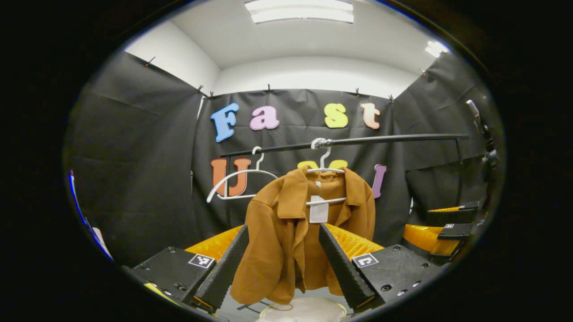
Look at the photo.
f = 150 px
Prompt: Determine whether the brown jacket @ <277, 251> is located at a distance greater than 40 centimeters from the camera. Return a boolean.
Response: false

Prompt: Depth to the black rail @ <358, 141>, please. Tell me briefly.
Response: Around 30.5 centimeters.

Prompt: How far are the black rail @ <358, 141> and the brown jacket @ <277, 251> from each other? Answer in a sentence.
Response: It comes to 34.6 centimeters.

Prompt: Which of these two is further from the camera: the point at <217, 124>, the point at <372, 199>? Tell me briefly.
Response: Looks like the point at <217, 124>.

Prompt: Let me know the depth of the point at <208, 223>. Tell me briefly.
Response: About 87.5 centimeters from the camera.

Prompt: From where this photo was taken, how far away is the point at <264, 92>? Tell me briefly.
Response: 102.0 centimeters.

